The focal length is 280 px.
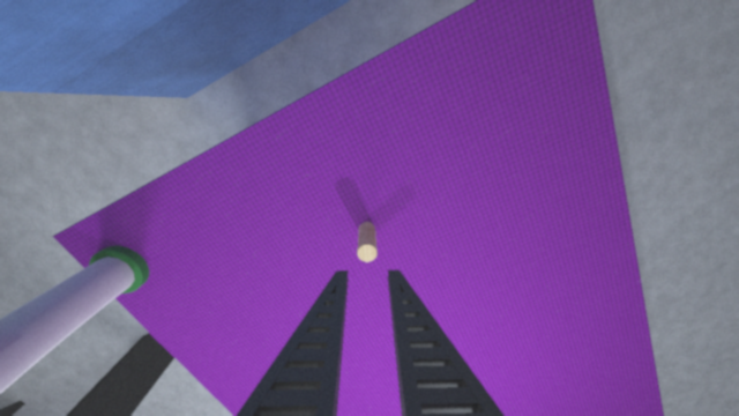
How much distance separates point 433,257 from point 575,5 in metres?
0.420

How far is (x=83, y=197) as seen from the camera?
1189mm

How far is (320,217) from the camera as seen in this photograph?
0.477m

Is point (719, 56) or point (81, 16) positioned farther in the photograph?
point (719, 56)

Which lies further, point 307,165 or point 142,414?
point 142,414

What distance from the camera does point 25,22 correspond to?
0.407 meters

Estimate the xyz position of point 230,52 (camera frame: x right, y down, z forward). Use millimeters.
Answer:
(-435, -486, 862)

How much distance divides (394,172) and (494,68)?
208 millimetres

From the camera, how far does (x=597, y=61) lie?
0.397m

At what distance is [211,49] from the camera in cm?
77.8

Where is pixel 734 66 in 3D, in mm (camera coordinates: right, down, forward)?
(1379, -534, 1039)

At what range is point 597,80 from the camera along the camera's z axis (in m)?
0.405

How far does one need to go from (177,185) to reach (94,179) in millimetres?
1107

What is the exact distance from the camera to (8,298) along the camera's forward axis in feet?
4.492

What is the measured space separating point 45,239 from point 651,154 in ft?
8.824

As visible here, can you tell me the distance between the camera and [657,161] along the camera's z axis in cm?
116.3

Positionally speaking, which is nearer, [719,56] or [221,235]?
[221,235]
